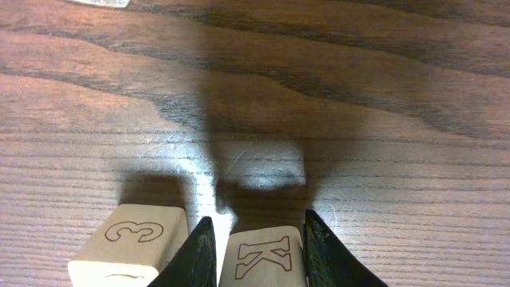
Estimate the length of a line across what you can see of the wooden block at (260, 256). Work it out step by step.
Physical size: about 2.5 cm
Edge pixels: (225, 256), (301, 256)
Apparent size = 301 - 225 = 76 px
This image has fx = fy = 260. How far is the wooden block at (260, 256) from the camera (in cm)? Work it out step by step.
Depth = focal length * physical size / apparent size = 260 * 2.5 / 76 = 8.6 cm
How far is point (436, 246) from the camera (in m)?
0.106
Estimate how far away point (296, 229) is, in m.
0.097
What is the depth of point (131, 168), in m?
0.102
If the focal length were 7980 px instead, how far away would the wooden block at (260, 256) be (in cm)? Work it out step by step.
Depth = focal length * physical size / apparent size = 7980 * 2.5 / 76 = 262.5 cm
